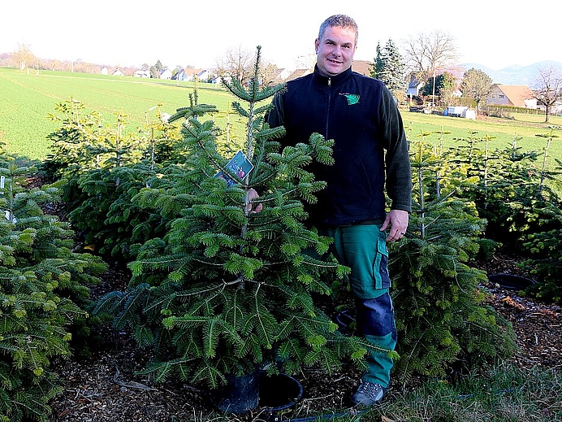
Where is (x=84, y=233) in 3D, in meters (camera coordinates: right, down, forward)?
(-2.71, 0.31, 7.49)

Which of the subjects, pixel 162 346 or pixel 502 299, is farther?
pixel 502 299

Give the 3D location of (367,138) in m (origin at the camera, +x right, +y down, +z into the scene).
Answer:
(0.58, -0.49, 3.66)

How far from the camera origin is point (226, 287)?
11.5 feet

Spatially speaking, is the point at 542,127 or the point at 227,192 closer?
the point at 227,192

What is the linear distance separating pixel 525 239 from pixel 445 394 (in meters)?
4.67

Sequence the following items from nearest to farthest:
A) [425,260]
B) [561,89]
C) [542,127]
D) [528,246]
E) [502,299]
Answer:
[425,260]
[502,299]
[528,246]
[542,127]
[561,89]

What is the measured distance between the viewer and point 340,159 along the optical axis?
365 centimetres

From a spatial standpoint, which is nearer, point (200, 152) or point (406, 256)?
point (200, 152)

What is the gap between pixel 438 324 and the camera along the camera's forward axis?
4189 mm

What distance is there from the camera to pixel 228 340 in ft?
10.4

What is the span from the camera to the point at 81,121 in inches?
429

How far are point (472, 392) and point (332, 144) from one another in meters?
2.14

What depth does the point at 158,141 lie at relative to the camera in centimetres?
885

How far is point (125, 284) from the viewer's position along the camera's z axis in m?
5.89

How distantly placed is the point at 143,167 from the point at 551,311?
16.3 feet

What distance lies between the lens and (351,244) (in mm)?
3721

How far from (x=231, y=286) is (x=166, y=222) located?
1995 millimetres

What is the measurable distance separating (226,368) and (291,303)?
21.8 inches

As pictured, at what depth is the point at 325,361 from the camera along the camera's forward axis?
3363 millimetres

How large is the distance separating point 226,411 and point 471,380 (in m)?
1.89

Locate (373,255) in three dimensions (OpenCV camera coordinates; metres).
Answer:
(0.63, 0.30, 3.72)

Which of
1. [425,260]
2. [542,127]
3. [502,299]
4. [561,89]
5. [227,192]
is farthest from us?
[561,89]
